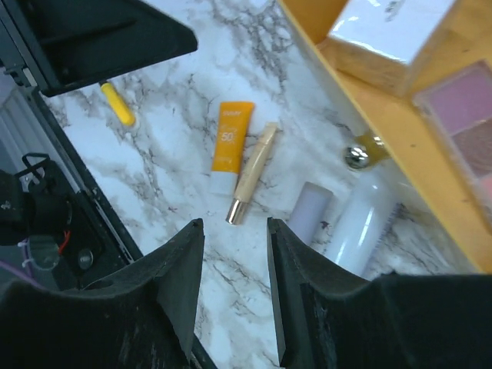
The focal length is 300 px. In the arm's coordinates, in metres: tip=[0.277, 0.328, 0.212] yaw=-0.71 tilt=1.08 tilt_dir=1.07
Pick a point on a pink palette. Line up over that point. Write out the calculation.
Pink palette: pixel (457, 104)
Spot straight below the gripper: (307, 231)
Error right in the image: about 0.121 m
Error up in the image: about 0.079 m
Image right, in the arm's axes = (cos(yaw), sin(yaw)) = (cos(-0.71), sin(-0.71)) = (0.758, -0.652)
Image up, in the arm's axes = (-sin(yaw), cos(yaw)) = (0.652, 0.758)
Move = error right * image right + error up * image up = 0.121 * (0.758, -0.652) + 0.079 * (0.652, 0.758) = (0.143, -0.019) m
Goal = tip + move = (0.277, 0.328) + (0.143, -0.019) = (0.420, 0.309) m
Length of the move = sqrt(0.143^2 + (-0.019)^2) = 0.144 m
Lined up before the move (within 0.02 m)? 0.144 >= 0.02, so no
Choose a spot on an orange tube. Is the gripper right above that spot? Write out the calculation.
Orange tube: pixel (234, 117)
Spot straight below the gripper: (307, 231)
Error right in the image: about -0.082 m
Error up in the image: about 0.139 m
Image right, in the arm's axes = (cos(yaw), sin(yaw)) = (cos(-0.71), sin(-0.71)) = (0.758, -0.652)
Image up, in the arm's axes = (-sin(yaw), cos(yaw)) = (0.652, 0.758)
Move = error right * image right + error up * image up = -0.082 * (0.758, -0.652) + 0.139 * (0.652, 0.758) = (0.028, 0.159) m
Goal = tip + move = (0.277, 0.328) + (0.028, 0.159) = (0.305, 0.487) m
Length of the move = sqrt(0.028^2 + 0.159^2) = 0.161 m
Lined up (within 0.02 m)? 0.161 >= 0.02, so no
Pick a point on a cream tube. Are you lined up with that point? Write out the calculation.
Cream tube: pixel (250, 176)
Spot straight below the gripper: (307, 231)
Error right in the image: about -0.063 m
Error up in the image: about 0.064 m
Image right, in the arm's axes = (cos(yaw), sin(yaw)) = (cos(-0.71), sin(-0.71)) = (0.758, -0.652)
Image up, in the arm's axes = (-sin(yaw), cos(yaw)) = (0.652, 0.758)
Move = error right * image right + error up * image up = -0.063 * (0.758, -0.652) + 0.064 * (0.652, 0.758) = (-0.006, 0.090) m
Goal = tip + move = (0.277, 0.328) + (-0.006, 0.090) = (0.271, 0.418) m
Length of the move = sqrt((-0.006)^2 + 0.090^2) = 0.090 m
Lined up (within 0.02 m)? 0.090 >= 0.02, so no
